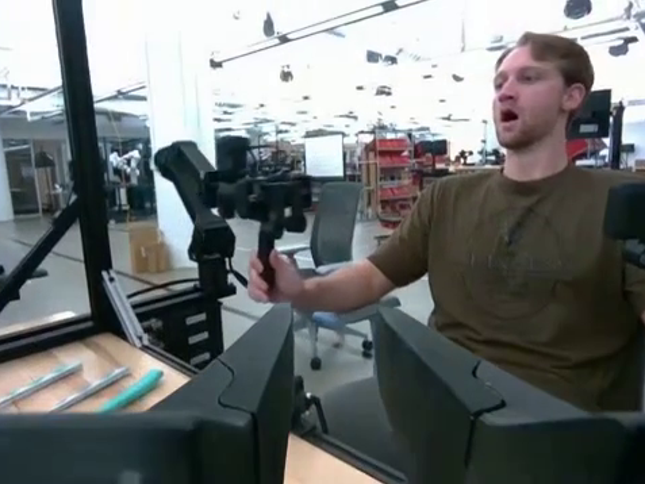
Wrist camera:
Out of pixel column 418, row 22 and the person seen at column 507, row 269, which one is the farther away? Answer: That's pixel column 418, row 22.
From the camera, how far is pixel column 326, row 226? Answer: Roughly 263.0 cm.
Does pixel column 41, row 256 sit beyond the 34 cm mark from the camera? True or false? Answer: True.
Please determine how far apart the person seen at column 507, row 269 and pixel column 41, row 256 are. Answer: 72.3 cm or so.
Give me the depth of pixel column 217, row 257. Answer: 91.4 cm, roughly.
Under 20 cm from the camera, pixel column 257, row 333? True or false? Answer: True.
